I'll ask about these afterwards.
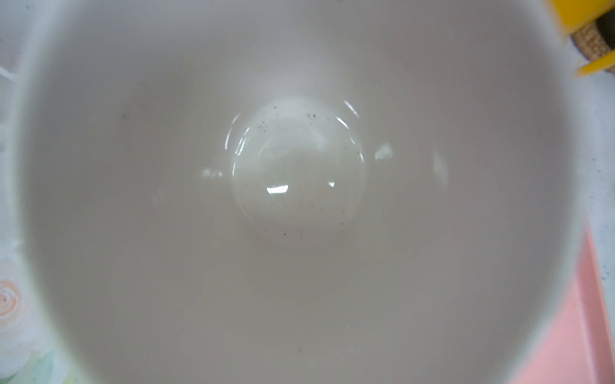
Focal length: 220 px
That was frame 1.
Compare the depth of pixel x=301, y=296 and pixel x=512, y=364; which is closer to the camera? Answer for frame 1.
Pixel x=512, y=364
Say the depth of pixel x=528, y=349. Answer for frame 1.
About 6.0 centimeters
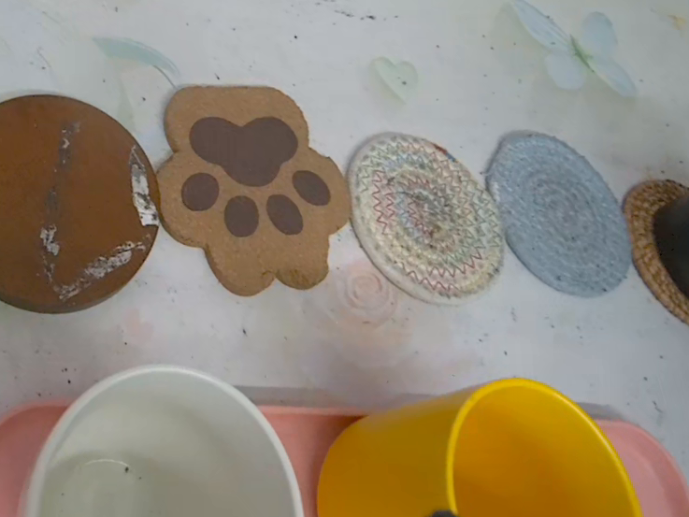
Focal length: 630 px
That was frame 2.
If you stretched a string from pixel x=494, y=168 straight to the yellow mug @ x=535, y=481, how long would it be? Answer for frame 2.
About 21.8 centimeters
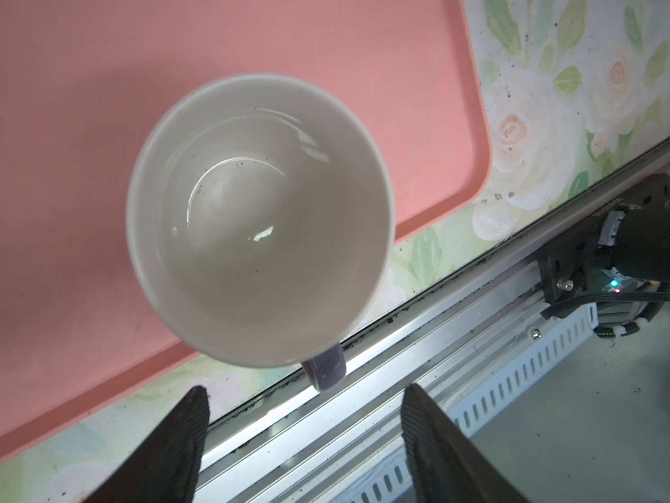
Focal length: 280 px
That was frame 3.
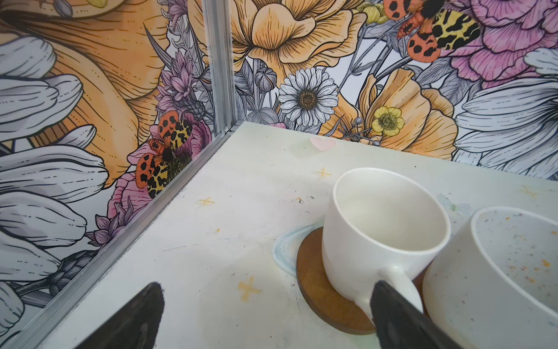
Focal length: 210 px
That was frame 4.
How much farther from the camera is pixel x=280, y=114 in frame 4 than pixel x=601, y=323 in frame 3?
17.4 centimeters
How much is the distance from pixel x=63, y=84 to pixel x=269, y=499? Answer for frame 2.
About 23.5 centimeters
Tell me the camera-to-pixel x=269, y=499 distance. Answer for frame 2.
About 20.6 centimeters
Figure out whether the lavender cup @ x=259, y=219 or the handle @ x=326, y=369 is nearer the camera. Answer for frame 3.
The handle
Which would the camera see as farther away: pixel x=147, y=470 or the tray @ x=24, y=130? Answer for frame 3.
The tray @ x=24, y=130
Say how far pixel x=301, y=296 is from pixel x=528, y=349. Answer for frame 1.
About 8.3 centimeters
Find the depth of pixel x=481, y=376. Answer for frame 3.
About 27.1 centimeters
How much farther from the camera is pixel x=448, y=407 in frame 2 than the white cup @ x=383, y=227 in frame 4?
4.5 centimeters
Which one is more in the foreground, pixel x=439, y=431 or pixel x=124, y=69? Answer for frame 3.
Pixel x=439, y=431
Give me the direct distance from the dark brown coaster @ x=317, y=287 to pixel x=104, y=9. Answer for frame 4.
About 36.9 centimeters
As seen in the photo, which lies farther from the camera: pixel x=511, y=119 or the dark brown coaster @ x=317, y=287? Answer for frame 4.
Pixel x=511, y=119
